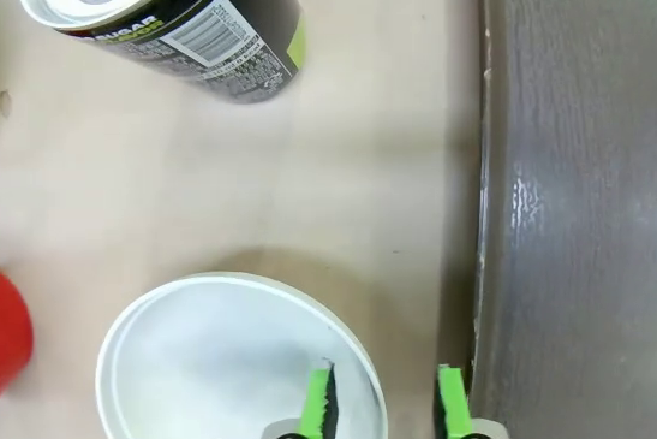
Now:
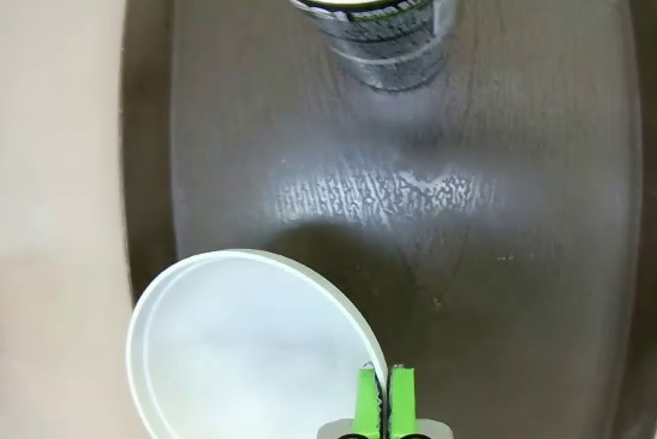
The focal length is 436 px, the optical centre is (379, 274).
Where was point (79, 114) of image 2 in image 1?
[326, 25]
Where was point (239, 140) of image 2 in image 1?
[594, 116]
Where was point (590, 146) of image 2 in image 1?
out of view
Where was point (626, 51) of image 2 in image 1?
out of view
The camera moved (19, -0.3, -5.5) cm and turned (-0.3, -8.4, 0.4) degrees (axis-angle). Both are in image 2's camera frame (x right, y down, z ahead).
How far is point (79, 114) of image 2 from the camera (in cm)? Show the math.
In image 1: (326, 25)
Lens distortion: too large to triangulate
Depth by eye: about 21.7 cm
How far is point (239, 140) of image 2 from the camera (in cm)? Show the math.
In image 1: (594, 116)
Lens distortion: too large to triangulate
Depth by eye: about 20.8 cm
